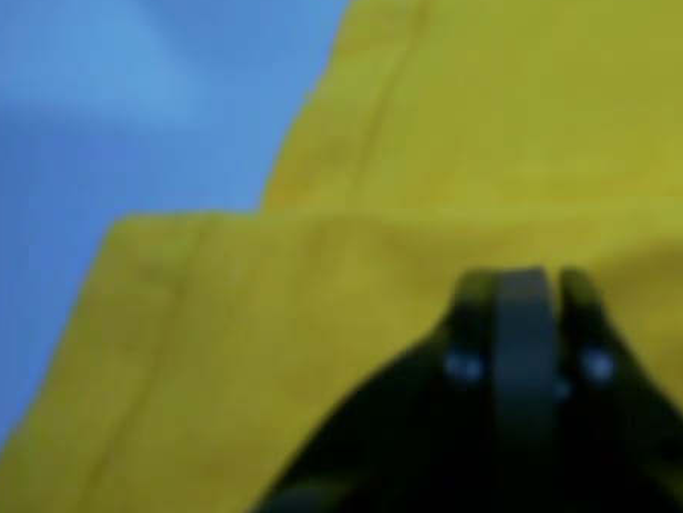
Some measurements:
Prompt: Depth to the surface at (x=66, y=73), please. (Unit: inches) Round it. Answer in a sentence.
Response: The surface at (x=66, y=73) sits about 10 in away.

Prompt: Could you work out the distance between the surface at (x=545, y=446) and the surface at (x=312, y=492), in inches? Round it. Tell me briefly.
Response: About 1 in, straight-line.

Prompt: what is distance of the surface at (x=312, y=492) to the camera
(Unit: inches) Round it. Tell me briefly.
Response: About 3 in.

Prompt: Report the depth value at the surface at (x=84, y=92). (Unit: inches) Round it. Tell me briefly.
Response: Estimated at 10 in.

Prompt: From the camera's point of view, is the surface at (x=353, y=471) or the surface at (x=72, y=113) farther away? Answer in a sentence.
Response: That would be the surface at (x=72, y=113).

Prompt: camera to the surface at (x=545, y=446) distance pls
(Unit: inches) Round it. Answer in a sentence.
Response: The depth is 4 in.

